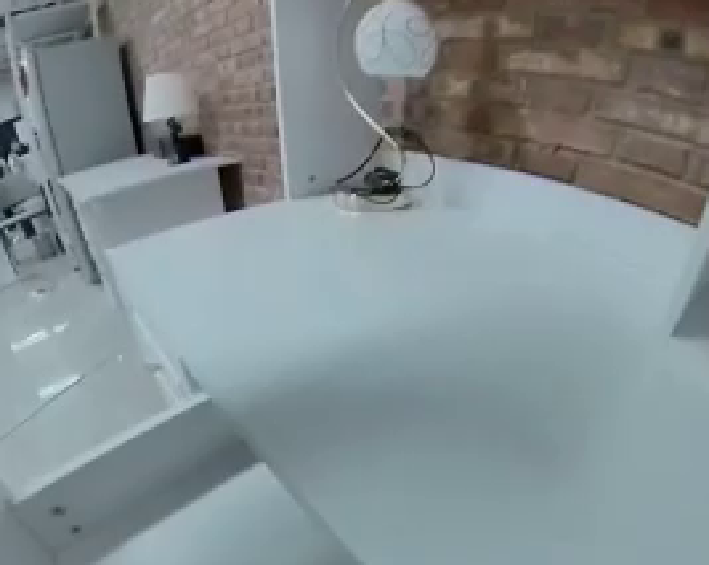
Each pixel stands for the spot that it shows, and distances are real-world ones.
| dist pixel (75, 250) to pixel (304, 433) | 335.2cm |
| range to pixel (250, 187) | 168.9cm |
| camera distance pixel (75, 250) minus pixel (606, 208) | 228.4cm |
| pixel (173, 301) z distance from camera | 47.8cm |
| pixel (304, 433) depth | 26.7cm |
| estimated depth of pixel (643, 431) | 24.9cm |
| distance from pixel (643, 431) to pixel (325, 128) | 78.5cm |
